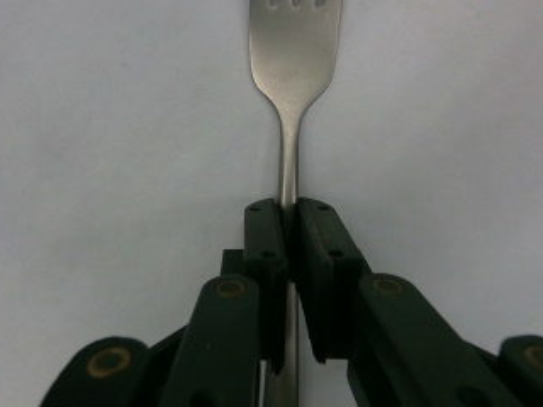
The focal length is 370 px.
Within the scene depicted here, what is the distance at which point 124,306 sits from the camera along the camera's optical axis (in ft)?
0.364

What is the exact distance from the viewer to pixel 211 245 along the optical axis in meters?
0.108

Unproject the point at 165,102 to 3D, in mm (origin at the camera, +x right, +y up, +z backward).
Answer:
(-29, 28, -101)

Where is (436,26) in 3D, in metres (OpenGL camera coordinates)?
(0.044, 0.047, -0.100)

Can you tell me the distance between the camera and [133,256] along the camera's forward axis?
0.108 m

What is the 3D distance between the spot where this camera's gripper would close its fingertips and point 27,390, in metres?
0.099

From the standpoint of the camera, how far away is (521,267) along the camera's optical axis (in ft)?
0.370

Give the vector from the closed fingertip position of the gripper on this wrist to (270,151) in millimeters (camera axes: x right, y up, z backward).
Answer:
(-5, 22, 10)

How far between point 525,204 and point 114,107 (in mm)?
121

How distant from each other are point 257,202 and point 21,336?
8.6 centimetres

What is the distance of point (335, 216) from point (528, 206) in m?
0.064

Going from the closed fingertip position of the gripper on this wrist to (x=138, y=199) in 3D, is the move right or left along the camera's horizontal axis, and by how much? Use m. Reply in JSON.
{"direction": "left", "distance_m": 0.043}

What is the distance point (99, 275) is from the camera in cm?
10.9

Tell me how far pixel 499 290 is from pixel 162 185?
0.106m

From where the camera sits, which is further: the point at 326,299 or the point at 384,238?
the point at 384,238

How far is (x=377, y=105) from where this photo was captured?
4.05 inches

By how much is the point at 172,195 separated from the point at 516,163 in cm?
9.9

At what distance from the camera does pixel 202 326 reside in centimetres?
5.6

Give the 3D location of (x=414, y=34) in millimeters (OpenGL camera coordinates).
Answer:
(38, 45, -100)

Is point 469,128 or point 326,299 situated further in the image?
point 469,128

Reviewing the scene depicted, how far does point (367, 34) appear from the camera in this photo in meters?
0.099

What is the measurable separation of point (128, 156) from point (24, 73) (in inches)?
1.40

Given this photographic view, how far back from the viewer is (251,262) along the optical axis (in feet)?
0.232

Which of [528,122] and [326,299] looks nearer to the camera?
[326,299]

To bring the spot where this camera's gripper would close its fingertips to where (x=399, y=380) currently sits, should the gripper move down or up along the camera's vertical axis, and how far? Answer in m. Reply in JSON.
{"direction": "down", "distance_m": 0.016}
